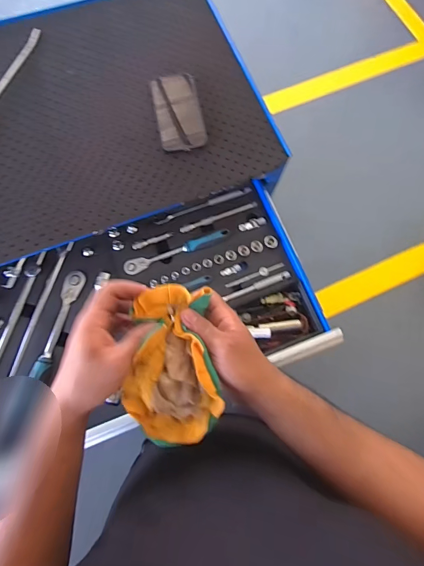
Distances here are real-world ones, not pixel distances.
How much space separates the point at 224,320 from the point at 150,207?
246 millimetres

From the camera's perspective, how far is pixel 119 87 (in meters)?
0.61

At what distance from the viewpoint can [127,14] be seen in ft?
2.07

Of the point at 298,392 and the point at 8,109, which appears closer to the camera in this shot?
the point at 298,392

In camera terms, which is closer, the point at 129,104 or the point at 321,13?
the point at 129,104

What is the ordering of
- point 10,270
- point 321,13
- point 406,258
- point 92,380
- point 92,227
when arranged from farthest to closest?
point 321,13 → point 406,258 → point 10,270 → point 92,227 → point 92,380

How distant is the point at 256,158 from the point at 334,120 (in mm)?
1817

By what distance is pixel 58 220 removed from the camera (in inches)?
22.11

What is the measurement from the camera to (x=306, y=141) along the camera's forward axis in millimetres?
2235

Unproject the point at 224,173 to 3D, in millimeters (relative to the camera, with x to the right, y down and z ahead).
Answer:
(19, -183, 586)

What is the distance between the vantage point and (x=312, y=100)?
6.686ft

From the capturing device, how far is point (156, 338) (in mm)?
405

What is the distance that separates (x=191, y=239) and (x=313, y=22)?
7.135 feet

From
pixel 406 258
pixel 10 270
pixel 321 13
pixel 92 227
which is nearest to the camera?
pixel 92 227

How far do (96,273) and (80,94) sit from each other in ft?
1.05

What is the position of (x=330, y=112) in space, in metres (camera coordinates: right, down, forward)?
(0.695, -1.013, 2.063)

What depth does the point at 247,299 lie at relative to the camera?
638mm

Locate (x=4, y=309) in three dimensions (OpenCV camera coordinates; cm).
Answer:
(-34.0, 3.8, 61.0)

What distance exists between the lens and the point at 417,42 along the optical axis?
1849 millimetres

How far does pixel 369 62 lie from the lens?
6.282 feet

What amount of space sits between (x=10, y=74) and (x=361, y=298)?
1.60 metres

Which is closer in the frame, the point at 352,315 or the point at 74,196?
the point at 74,196

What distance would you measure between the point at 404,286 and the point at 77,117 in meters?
1.59
